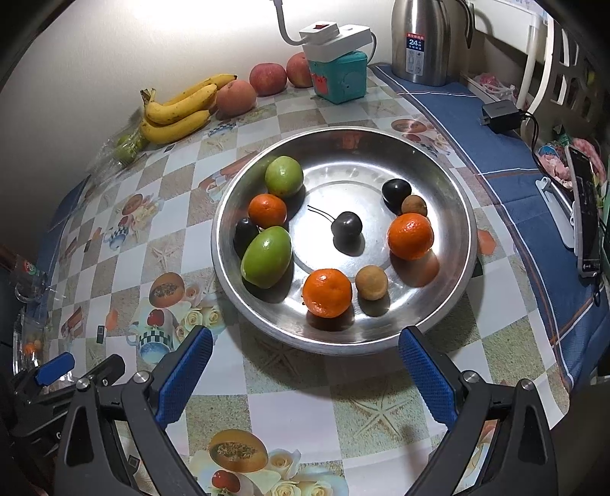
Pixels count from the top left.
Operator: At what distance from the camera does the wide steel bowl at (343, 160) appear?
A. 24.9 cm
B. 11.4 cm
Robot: A.
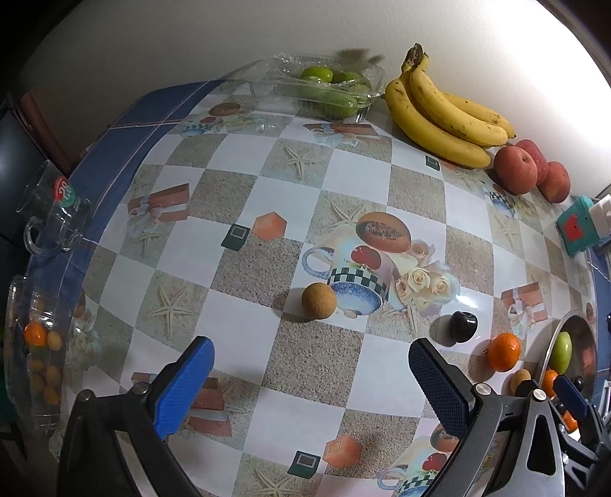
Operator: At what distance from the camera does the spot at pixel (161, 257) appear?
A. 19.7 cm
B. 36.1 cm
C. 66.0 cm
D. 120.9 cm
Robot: A.
